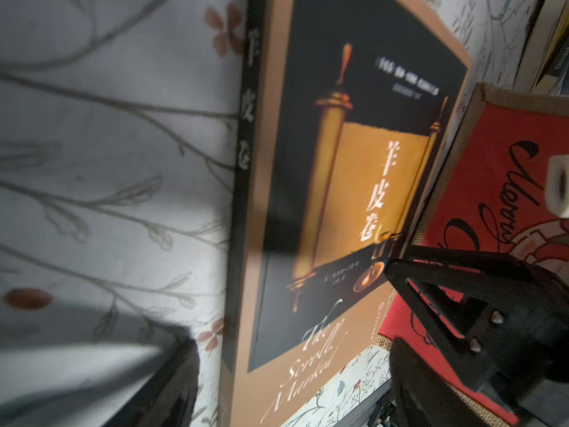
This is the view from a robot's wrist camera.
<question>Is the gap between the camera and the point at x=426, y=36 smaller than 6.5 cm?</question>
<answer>No</answer>
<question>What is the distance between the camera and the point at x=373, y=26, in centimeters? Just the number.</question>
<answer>8</answer>
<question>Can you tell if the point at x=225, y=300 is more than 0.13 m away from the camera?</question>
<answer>No</answer>
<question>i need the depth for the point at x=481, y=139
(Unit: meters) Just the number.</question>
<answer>0.20</answer>
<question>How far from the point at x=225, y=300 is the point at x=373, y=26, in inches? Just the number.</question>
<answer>4</answer>
